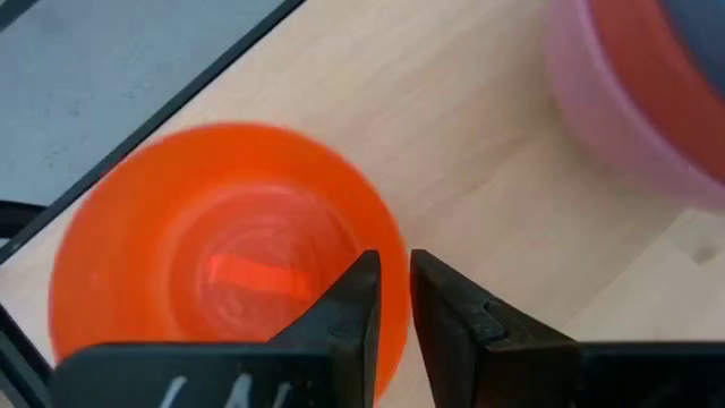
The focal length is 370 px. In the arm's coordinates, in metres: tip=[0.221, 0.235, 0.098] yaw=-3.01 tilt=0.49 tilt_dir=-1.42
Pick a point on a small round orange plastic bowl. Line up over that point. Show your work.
Small round orange plastic bowl: pixel (156, 258)
Going straight down, the gripper lands at: (390, 267)
Gap right in the image ~ -0.096 m
Gap up in the image ~ 0.005 m
Image right, in the arm's axes = (cos(yaw), sin(yaw)) = (cos(-3.01), sin(-3.01)) = (-0.991, -0.131)
Image up, in the arm's axes = (-sin(yaw), cos(yaw)) = (0.131, -0.991)
Move = gap right * image right + gap up * image up = -0.096 * (-0.991, -0.131) + 0.005 * (0.131, -0.991) = (0.096, 0.008) m
New position = tip + move = (0.221, 0.235) + (0.096, 0.008) = (0.317, 0.243) m
Distance to move = sqrt(0.096**2 + 0.008**2) = 0.096 m
Lined up before moving (within 0.02 m)? 0.096 >= 0.02, so no
